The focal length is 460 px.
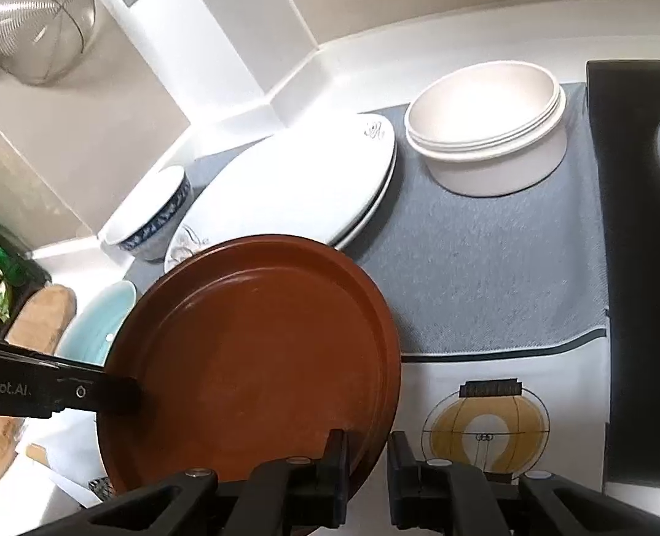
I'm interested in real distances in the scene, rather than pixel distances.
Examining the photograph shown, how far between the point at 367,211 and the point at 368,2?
369 mm

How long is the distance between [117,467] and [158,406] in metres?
0.034

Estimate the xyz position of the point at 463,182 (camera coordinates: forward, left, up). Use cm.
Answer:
(31.0, -9.1, 6.2)

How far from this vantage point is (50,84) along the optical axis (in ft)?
1.451

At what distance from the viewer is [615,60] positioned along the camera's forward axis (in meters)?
0.370

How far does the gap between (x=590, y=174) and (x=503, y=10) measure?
0.975 ft

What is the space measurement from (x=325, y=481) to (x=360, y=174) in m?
0.310

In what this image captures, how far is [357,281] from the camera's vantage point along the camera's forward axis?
0.175 metres

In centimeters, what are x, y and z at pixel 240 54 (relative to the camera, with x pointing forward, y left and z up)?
(50.5, 11.1, 25.9)

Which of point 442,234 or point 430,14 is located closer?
point 442,234

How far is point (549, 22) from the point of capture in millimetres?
435

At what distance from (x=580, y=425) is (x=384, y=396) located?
10.1 cm

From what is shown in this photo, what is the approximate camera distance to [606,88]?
342 millimetres

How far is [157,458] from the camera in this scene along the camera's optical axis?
0.171 m

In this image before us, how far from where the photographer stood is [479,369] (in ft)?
0.726

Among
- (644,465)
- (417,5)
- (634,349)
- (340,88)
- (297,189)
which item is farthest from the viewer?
(340,88)

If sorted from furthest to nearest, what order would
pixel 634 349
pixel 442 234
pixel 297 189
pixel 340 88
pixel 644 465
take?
pixel 340 88
pixel 297 189
pixel 442 234
pixel 634 349
pixel 644 465

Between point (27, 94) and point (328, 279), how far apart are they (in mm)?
472

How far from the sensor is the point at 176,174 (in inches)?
18.93

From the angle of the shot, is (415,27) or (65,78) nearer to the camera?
(65,78)

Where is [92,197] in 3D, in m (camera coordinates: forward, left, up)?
(0.508, 0.291, 0.095)

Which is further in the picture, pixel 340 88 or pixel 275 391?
pixel 340 88

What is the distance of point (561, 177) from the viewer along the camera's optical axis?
0.289 m
